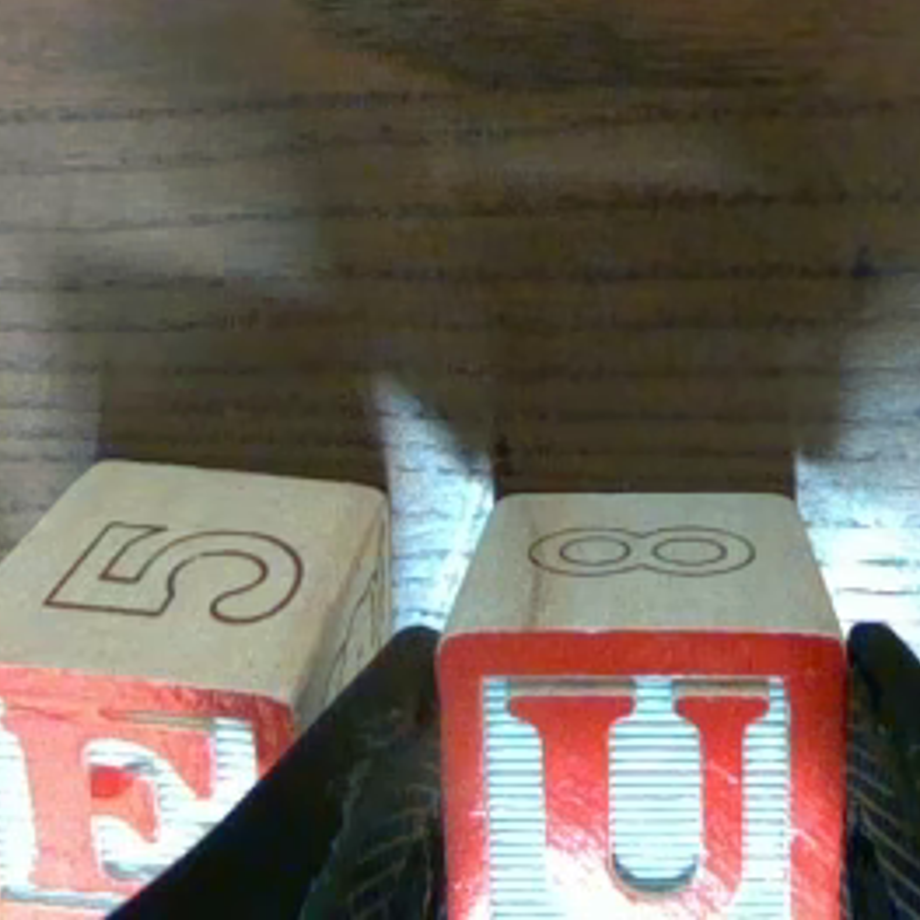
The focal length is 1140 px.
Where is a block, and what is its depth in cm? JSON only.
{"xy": [641, 669], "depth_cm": 8.3}
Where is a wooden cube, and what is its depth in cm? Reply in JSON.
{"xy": [176, 620], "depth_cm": 9.2}
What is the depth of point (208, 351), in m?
0.108
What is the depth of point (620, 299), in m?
0.104
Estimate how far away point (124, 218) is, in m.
0.103
